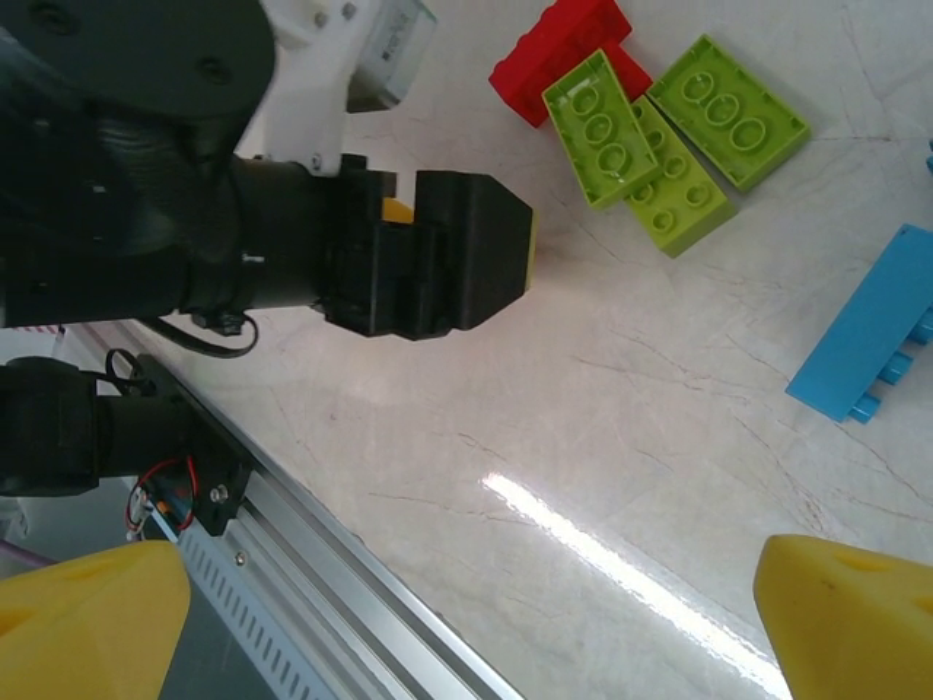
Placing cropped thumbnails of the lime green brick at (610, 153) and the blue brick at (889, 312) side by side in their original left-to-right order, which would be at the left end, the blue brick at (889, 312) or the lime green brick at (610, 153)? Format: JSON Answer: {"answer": "the lime green brick"}
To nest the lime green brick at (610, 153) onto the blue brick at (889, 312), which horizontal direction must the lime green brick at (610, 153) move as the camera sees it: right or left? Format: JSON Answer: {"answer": "right"}
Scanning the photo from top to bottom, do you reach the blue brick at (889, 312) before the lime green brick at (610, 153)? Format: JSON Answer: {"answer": "no"}
